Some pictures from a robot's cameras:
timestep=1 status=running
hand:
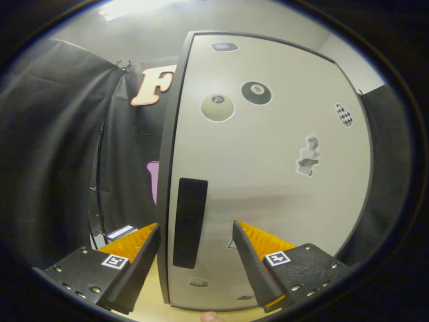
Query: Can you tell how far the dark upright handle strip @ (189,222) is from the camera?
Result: 6 inches
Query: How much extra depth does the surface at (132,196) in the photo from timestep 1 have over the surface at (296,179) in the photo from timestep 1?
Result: 17 inches
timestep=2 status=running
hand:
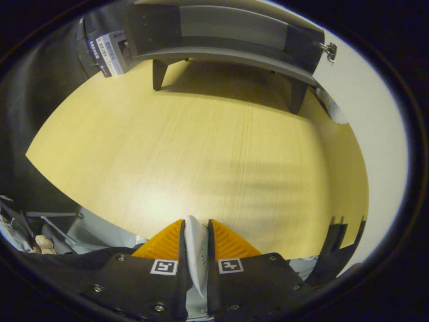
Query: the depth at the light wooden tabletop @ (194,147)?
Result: 9 inches
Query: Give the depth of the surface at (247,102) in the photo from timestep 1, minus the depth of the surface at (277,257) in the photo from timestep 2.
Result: 4 inches
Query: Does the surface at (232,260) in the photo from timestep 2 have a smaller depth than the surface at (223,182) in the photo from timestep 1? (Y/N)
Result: Y
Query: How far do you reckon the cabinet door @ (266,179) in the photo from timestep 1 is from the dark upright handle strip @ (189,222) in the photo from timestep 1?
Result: 4 inches
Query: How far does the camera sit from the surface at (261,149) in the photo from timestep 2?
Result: 9 inches
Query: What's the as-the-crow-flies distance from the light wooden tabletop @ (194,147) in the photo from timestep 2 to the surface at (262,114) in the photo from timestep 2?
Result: 6 inches
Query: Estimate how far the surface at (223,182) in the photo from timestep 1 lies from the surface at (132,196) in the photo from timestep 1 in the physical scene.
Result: 23 inches
